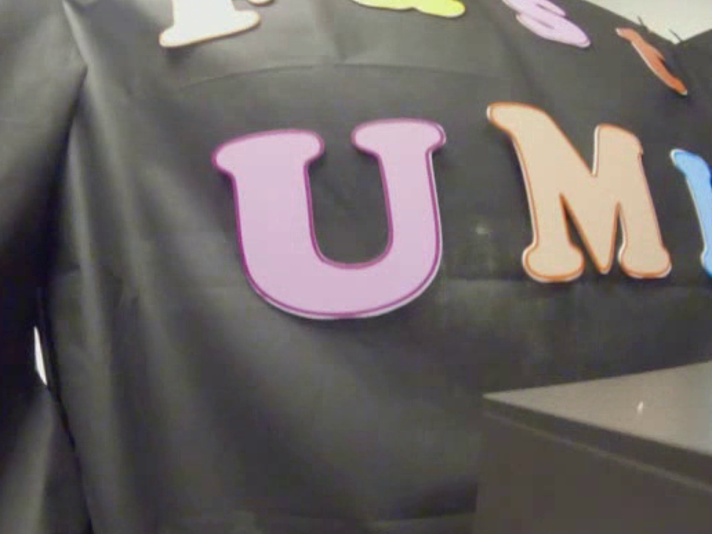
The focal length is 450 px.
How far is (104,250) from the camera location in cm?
36.6

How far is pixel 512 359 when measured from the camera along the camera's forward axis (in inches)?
15.20

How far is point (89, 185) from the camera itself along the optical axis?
14.85 inches

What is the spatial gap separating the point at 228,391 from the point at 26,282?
0.213 metres

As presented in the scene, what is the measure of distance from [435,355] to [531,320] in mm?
103

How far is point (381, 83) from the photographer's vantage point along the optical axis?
444 millimetres

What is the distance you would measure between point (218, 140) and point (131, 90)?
12.6cm

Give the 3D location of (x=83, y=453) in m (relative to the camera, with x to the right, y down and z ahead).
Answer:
(-0.223, 0.169, 0.291)

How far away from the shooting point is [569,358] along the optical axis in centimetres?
39.3

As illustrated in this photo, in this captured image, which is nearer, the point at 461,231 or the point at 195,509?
the point at 195,509

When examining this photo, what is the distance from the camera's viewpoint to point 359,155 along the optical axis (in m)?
0.423

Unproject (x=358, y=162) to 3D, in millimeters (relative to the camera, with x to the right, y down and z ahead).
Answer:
(6, -115, 421)

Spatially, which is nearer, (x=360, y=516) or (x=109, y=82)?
(x=360, y=516)

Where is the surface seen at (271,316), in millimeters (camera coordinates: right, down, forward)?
(-71, 47, 374)

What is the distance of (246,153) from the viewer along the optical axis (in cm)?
41.2

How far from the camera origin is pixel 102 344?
33.5cm

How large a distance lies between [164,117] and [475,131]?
308mm

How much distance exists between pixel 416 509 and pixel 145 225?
1.248 ft

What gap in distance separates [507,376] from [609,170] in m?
0.300

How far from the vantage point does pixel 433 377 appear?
374mm

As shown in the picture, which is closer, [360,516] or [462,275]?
[360,516]
